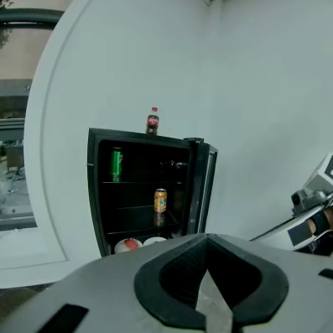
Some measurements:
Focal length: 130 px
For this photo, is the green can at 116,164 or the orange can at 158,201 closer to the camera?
The green can
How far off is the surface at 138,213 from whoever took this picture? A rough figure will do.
About 64 centimeters
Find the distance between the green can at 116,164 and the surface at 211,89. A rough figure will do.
About 81 centimeters
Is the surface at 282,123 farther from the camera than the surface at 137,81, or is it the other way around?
The surface at 137,81
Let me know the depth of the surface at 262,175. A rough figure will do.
About 54 centimeters
